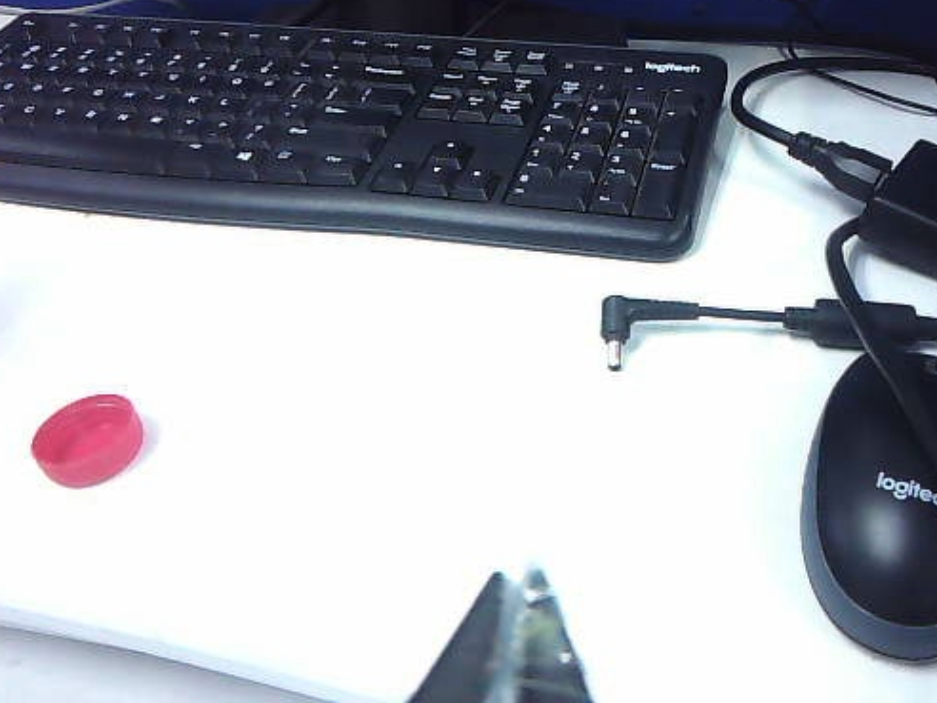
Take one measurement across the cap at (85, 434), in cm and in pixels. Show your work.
Actual size: about 3.1 cm
Opposite edges: (67, 404), (112, 479)
Apparent size = sqrt((112 - 67)^2 + (479 - 404)^2) = 87 px
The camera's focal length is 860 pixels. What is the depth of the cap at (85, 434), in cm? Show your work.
Distance from the camera = focal length * actual size / apparent size = 860 * 3.1 / 87 = 30.6 cm
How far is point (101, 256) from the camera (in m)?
0.392
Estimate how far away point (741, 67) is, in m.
0.556
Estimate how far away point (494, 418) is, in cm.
30.8
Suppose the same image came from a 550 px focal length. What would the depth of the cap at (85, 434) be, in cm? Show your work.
Distance from the camera = focal length * actual size / apparent size = 550 * 3.1 / 87 = 19.6 cm
